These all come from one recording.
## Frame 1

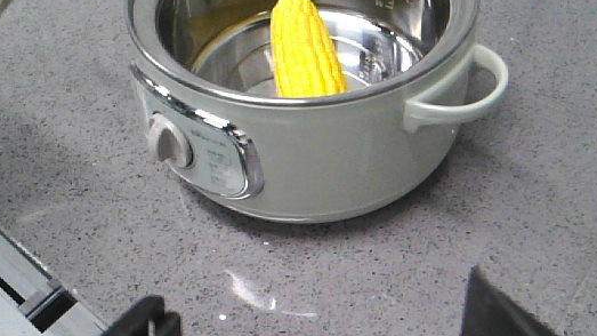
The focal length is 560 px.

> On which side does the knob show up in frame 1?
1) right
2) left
2)
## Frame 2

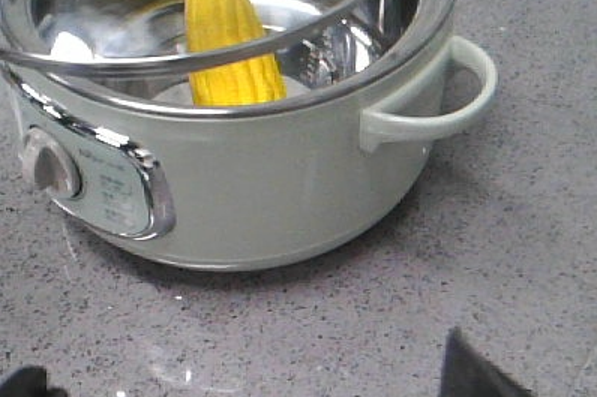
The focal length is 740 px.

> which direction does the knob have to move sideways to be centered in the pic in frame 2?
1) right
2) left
1)
